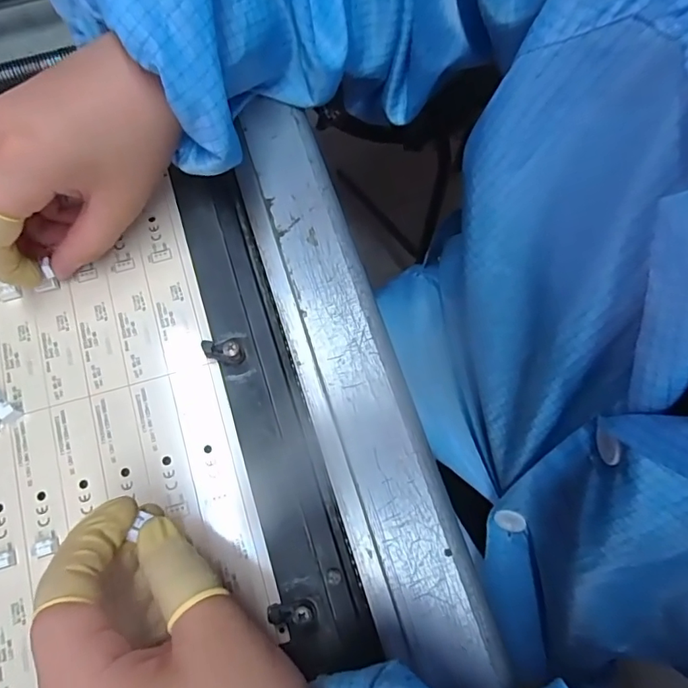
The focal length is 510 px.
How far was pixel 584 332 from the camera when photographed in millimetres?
259

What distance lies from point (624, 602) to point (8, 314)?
1.169 feet

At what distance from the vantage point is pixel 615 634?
313 millimetres

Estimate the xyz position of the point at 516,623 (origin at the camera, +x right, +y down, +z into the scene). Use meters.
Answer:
(0.131, 0.222, 0.413)

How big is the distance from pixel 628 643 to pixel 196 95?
1.207ft

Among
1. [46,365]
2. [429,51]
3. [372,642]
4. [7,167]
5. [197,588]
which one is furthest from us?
[429,51]

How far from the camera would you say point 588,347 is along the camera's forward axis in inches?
10.36

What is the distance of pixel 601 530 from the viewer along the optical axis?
26.1 cm

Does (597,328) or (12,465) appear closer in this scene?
(12,465)

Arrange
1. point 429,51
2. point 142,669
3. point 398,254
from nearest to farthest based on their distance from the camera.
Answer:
point 142,669, point 429,51, point 398,254

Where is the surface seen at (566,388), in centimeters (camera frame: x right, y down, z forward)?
(11.0, 2.5, 27.9)

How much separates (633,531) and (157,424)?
0.732ft

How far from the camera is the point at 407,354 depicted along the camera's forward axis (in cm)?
44.9

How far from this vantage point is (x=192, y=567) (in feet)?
0.518

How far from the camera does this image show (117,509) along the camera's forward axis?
0.566ft

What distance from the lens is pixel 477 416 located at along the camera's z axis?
1.261 feet

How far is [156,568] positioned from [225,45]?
220mm

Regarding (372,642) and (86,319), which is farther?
(86,319)

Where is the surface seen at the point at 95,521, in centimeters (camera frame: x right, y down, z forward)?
(-8.8, 6.3, 16.4)

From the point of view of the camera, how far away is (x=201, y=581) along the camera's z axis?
15.4 centimetres

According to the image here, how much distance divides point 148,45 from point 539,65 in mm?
172

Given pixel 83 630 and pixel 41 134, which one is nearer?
pixel 83 630

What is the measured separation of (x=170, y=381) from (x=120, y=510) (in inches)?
3.18
